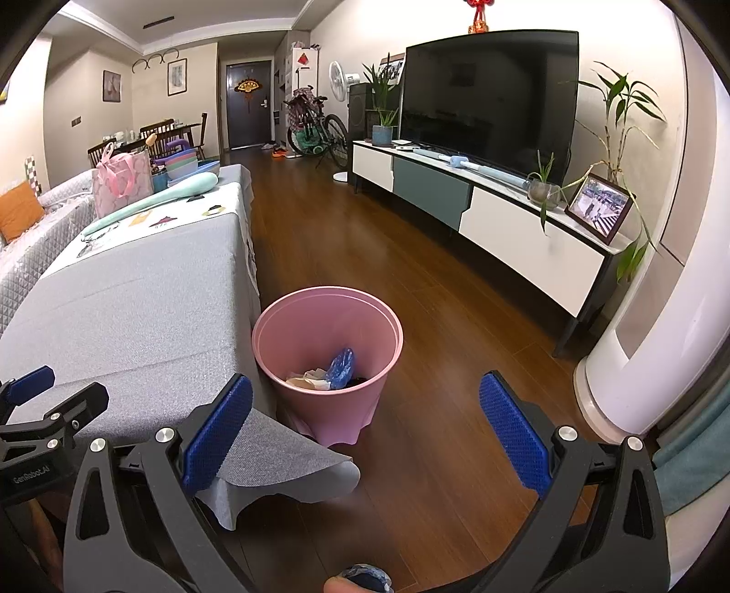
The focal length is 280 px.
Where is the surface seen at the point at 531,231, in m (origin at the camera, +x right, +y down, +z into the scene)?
(0.525, -0.215, 0.755)

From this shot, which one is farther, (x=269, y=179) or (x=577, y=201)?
(x=269, y=179)

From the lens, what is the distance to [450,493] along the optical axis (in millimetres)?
480

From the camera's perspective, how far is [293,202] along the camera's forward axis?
73.79 inches

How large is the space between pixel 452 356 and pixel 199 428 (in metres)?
0.803

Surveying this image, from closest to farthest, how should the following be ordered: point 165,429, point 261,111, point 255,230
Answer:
point 165,429 → point 255,230 → point 261,111

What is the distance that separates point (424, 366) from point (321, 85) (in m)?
4.068

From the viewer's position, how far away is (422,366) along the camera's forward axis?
76.9 cm

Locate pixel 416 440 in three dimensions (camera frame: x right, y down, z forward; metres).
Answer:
(0.120, 0.329, 0.588)

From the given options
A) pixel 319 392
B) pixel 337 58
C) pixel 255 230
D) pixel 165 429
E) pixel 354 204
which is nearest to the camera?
pixel 165 429

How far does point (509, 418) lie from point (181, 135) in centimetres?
409.3

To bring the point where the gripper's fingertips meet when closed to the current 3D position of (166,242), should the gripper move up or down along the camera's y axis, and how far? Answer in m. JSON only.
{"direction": "up", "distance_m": 0.142}

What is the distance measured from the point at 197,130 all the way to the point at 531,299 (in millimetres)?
4633

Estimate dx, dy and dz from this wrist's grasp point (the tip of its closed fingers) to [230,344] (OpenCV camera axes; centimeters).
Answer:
(-12.7, 0.6, 11.1)

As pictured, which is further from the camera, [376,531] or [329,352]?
[329,352]

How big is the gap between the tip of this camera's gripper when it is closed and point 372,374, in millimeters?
482

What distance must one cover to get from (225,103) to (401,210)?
17.348 feet

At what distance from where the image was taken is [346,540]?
40.1cm

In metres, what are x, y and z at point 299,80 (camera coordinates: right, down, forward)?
(-0.956, -3.220, 3.102)

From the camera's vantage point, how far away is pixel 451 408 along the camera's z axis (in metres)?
0.655

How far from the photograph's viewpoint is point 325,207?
178.3 centimetres

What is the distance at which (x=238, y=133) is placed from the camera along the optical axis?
484.2 cm

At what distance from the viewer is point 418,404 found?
66.8 centimetres

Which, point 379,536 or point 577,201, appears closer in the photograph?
point 379,536

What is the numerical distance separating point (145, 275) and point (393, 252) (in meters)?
1.085

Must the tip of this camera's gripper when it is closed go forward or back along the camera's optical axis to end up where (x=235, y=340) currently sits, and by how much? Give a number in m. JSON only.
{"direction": "forward", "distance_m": 0.120}

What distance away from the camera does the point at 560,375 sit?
71.4 cm
